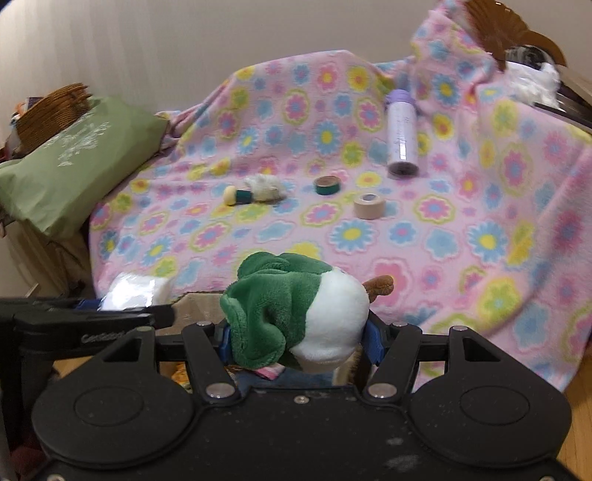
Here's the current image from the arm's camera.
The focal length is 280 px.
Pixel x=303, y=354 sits 11 centimeters from the camera.
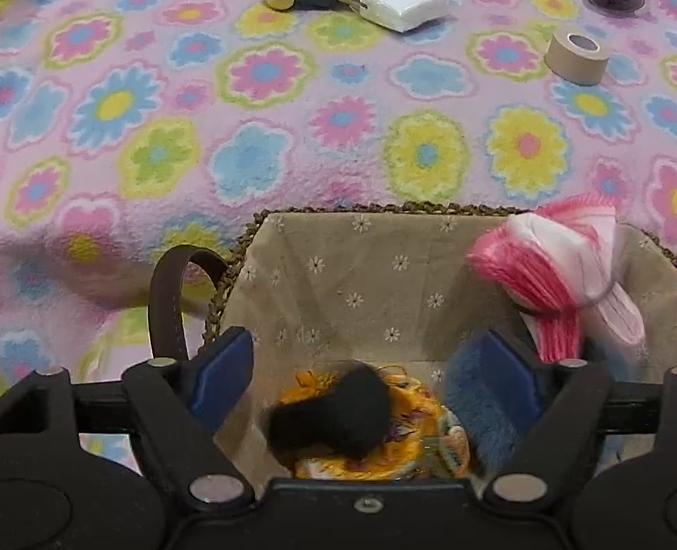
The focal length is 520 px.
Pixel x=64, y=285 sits 29 centimeters from the camera.
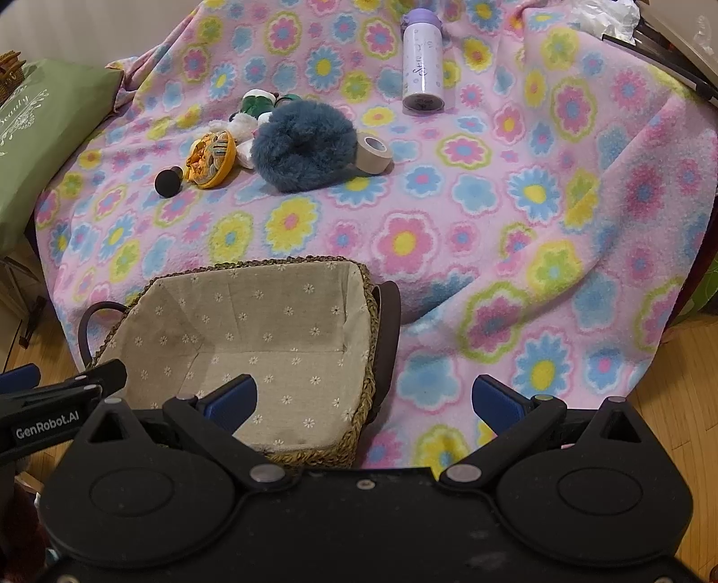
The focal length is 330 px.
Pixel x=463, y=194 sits 32 centimeters from the camera.
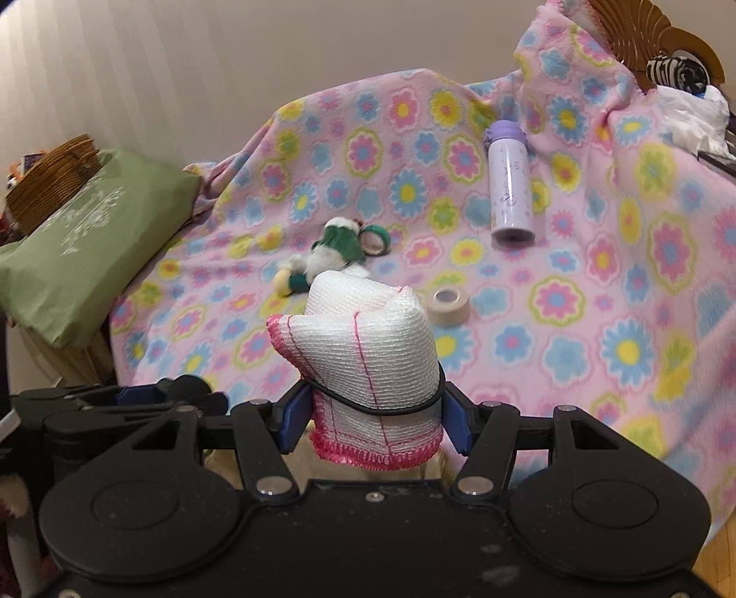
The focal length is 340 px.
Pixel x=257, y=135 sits 57 centimeters from the camera.
